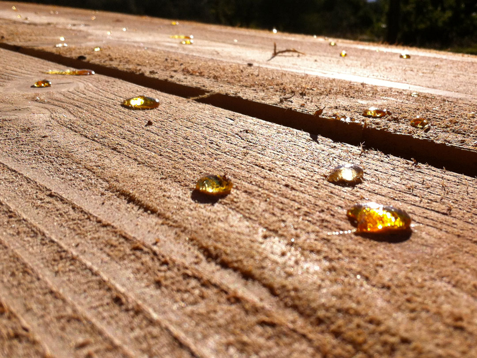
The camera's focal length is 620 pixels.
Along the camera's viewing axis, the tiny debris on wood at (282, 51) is 31 centimetres out.
